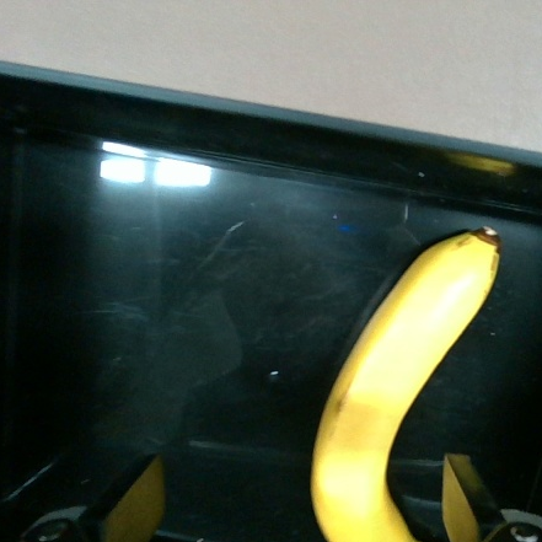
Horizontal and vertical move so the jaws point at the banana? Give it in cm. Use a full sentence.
Getting the TCP in line with the banana takes 5 centimeters right and 6 centimeters up.
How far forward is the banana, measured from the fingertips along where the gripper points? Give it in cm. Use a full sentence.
Along where the gripper points, the separation between its tips and the banana is 5 centimeters.
